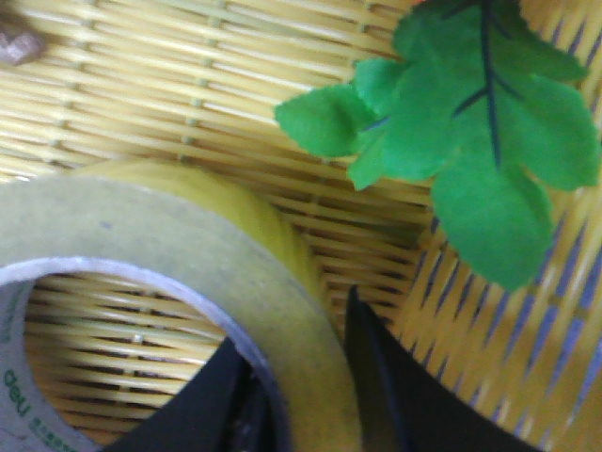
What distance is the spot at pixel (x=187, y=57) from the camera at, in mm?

About 129 millimetres.

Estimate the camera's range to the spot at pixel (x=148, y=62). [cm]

The camera is 12.9 centimetres from the spot at pixel (x=148, y=62).

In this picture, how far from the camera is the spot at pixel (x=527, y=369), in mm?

The spot at pixel (x=527, y=369) sits about 102 millimetres away.

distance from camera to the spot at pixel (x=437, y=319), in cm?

About 12.9 centimetres from the camera.

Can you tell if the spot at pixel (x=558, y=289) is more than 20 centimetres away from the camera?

No

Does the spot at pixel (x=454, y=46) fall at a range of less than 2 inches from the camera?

No

